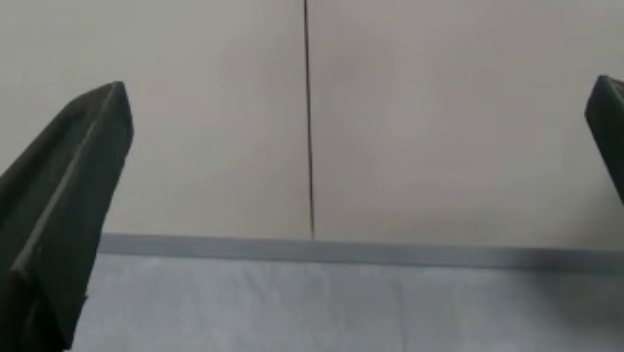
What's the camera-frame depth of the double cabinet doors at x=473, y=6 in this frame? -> 0.568 metres
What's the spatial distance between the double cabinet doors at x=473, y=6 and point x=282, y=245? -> 0.441 metres
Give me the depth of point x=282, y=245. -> 0.874 metres
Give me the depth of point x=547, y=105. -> 0.645 metres
